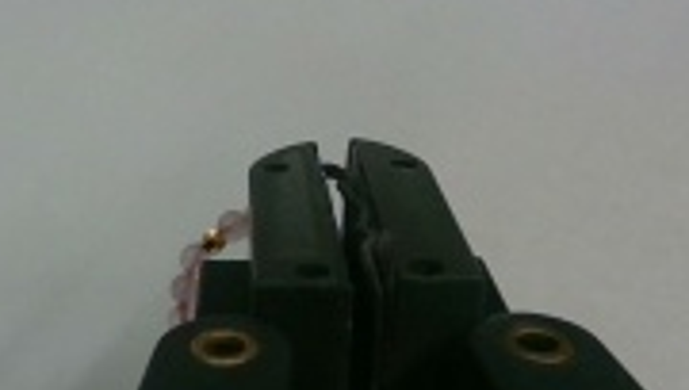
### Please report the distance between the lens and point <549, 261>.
20.2 centimetres

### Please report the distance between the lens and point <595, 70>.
23.9 centimetres

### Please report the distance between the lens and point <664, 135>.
22.8 centimetres

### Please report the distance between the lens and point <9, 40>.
22.2 centimetres

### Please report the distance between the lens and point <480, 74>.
23.3 centimetres

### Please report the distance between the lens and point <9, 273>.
18.3 centimetres

